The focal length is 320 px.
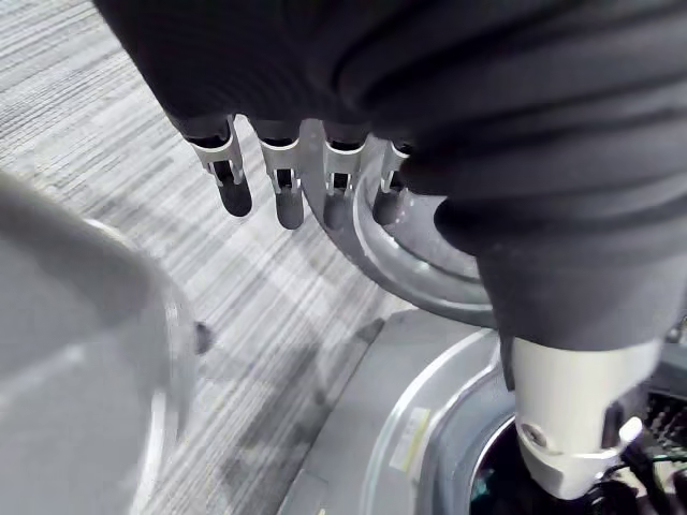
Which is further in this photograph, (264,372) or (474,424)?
(264,372)

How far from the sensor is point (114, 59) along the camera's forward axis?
0.590m

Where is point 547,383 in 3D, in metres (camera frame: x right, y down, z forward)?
(0.047, 0.027, 0.077)

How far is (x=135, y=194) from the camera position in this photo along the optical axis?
1.831 feet

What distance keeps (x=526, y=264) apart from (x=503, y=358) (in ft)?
0.144

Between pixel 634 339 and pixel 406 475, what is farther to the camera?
pixel 406 475

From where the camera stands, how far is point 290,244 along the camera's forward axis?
677 mm

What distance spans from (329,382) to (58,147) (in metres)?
0.617

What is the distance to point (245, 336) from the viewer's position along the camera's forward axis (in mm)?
593

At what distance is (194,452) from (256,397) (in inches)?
4.67

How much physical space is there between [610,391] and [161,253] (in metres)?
0.620

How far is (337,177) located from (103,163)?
570 mm

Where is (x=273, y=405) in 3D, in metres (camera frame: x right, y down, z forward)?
(-0.142, 0.250, 0.590)

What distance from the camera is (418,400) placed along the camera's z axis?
0.516 metres

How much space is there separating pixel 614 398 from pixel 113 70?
31.87 inches

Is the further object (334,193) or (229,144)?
(334,193)

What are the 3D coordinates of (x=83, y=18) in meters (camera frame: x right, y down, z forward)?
(-0.487, -0.455, 0.578)

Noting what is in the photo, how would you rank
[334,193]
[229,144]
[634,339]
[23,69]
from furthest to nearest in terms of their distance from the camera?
[23,69] → [334,193] → [229,144] → [634,339]

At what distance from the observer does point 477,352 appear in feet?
1.674

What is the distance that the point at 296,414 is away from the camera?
1.988ft

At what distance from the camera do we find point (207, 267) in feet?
1.927

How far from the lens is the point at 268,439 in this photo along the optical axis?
574 mm

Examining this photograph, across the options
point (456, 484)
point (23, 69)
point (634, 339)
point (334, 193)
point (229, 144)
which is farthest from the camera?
point (23, 69)
